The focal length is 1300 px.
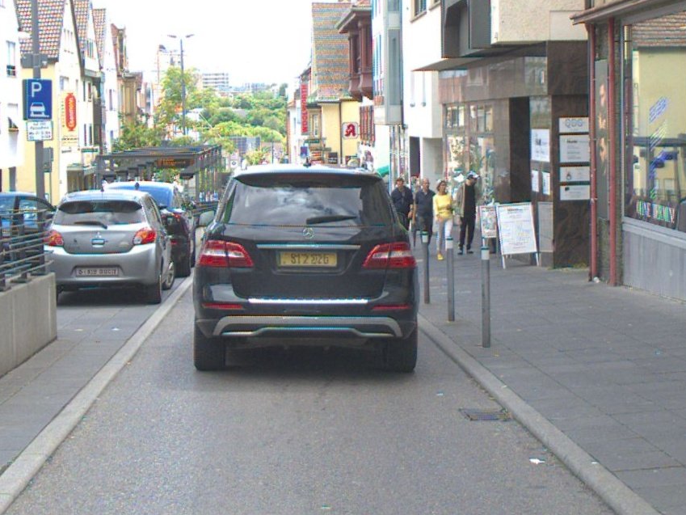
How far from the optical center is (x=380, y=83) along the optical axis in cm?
4647

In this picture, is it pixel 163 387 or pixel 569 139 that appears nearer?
pixel 163 387

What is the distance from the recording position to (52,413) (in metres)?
8.77

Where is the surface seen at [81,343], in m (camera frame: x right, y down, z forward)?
(-2.62, 0.82, 13.01)

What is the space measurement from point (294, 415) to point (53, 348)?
14.1 feet

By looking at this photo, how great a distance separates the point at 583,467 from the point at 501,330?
253 inches

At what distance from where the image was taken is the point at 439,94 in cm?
3813

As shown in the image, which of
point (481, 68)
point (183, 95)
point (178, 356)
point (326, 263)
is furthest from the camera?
point (183, 95)

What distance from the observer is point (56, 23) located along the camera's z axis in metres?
73.3

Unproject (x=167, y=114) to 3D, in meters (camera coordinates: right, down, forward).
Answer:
(-7.81, -6.06, 57.73)

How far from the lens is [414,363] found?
35.7 ft

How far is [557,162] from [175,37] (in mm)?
37153

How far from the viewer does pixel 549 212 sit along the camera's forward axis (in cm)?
2359

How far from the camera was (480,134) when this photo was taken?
29152mm

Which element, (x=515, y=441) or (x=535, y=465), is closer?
(x=535, y=465)

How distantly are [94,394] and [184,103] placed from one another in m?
48.6

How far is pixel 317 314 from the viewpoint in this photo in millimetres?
10271

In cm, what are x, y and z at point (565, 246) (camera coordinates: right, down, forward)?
(376, -17, 2227)

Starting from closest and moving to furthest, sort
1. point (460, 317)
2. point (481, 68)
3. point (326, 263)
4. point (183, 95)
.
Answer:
point (326, 263) < point (460, 317) < point (481, 68) < point (183, 95)

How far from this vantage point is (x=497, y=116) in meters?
27.4

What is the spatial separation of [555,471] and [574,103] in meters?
15.3

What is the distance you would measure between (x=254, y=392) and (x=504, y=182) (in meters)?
18.9

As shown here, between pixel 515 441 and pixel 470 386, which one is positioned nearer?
pixel 515 441
